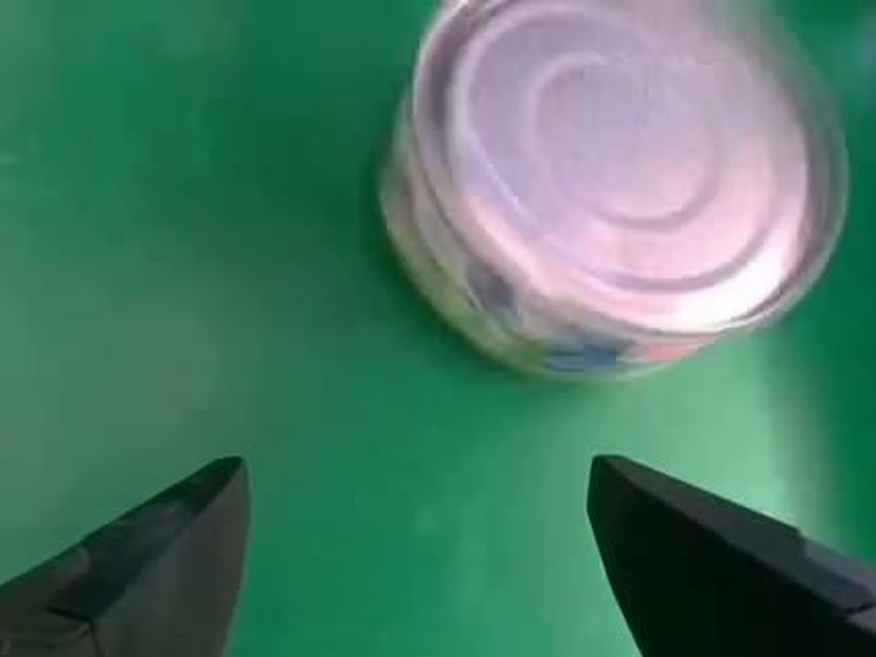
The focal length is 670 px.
> how much to nudge the hand left or right for the can located at (610, 185)
A: left 3.4 centimeters
B: right 3.4 centimeters
B
> How far in the gripper's pointing direction does the can located at (610, 185) lie beyond the fingertips?
A: 4.5 centimeters
B: 2.8 centimeters
C: 1.8 centimeters
B
> In the camera on the hand, the can located at (610, 185) is how much up or down from the gripper center line?
A: up 4.5 centimeters
B: down 4.5 centimeters
A
